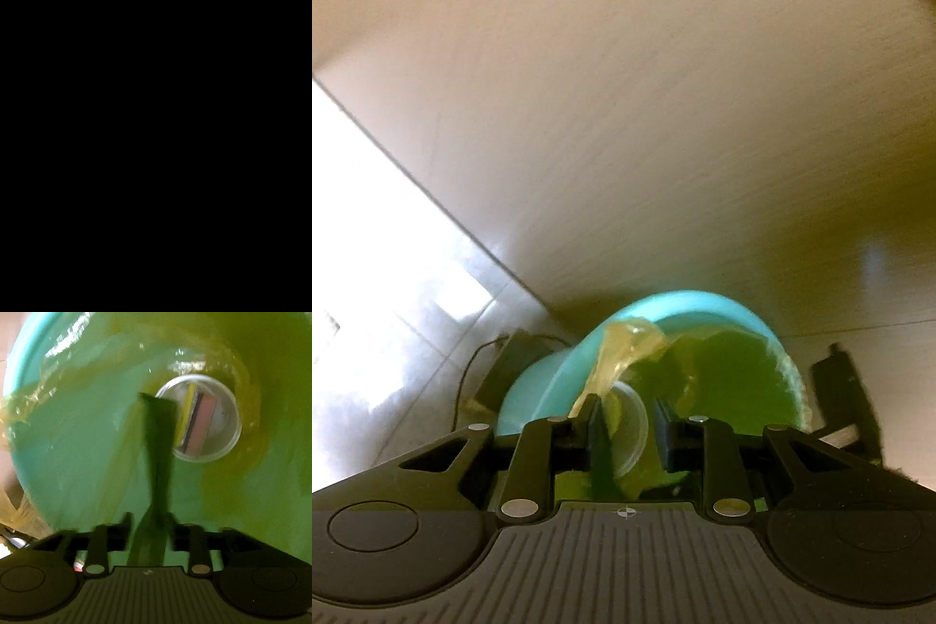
Between point (65,553) and point (44,595), which is further from where the shot was taken? Answer: point (65,553)
Can you tell how far point (74,590) is from the camera, in millimeters? Leave out the unit. Answer: 40
what depth is point (247,576) at
Answer in millimeters. Leave out the unit. Answer: 46
Point (53,576) closer than 19 millimetres to the lens? Answer: nope
Calculate the distance from point (247,576) to point (65,553). Answer in millimeters. Leave out the unit. Answer: 70
What's the depth of point (45,566) in this frame, in millimeters? Leave out the unit. Answer: 48
